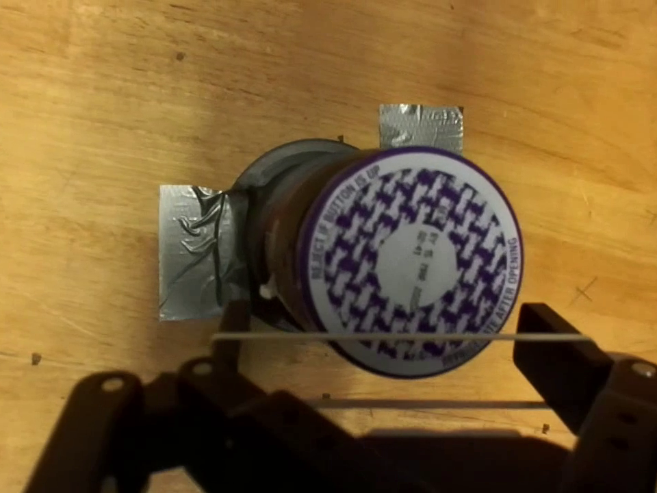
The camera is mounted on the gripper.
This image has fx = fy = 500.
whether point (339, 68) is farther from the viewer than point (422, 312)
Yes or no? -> Yes.
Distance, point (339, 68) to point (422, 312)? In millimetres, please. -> 155 mm.
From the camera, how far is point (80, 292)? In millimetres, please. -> 246 mm.
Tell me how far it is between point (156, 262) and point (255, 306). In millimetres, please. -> 56 mm.
